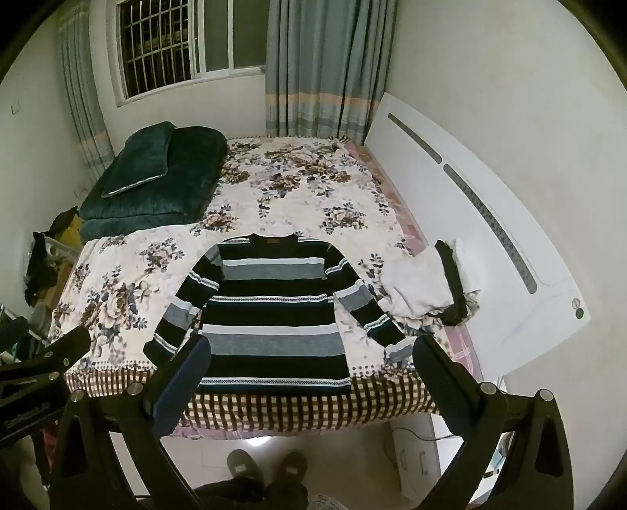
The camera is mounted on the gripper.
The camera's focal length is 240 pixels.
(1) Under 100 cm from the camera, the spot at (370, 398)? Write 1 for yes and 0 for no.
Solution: 1
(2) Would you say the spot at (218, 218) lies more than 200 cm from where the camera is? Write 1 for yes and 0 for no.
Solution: 0
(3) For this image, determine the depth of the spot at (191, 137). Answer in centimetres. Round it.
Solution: 117 cm
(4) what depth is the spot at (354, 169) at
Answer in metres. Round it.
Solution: 1.36 m
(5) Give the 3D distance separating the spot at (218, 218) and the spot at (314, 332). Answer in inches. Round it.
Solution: 27 in
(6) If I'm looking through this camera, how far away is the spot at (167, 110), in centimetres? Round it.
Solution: 140 cm
